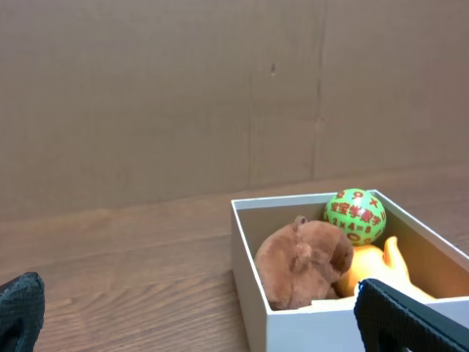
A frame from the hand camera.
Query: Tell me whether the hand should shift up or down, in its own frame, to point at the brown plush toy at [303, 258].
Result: Down
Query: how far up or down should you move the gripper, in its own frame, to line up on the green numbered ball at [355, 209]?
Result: Down: 111 millimetres
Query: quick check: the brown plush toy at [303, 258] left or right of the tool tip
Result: Right
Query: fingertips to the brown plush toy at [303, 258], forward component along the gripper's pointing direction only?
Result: Around 169 millimetres
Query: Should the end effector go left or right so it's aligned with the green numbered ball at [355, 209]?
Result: Right
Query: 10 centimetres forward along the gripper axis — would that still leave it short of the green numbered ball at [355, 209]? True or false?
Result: True
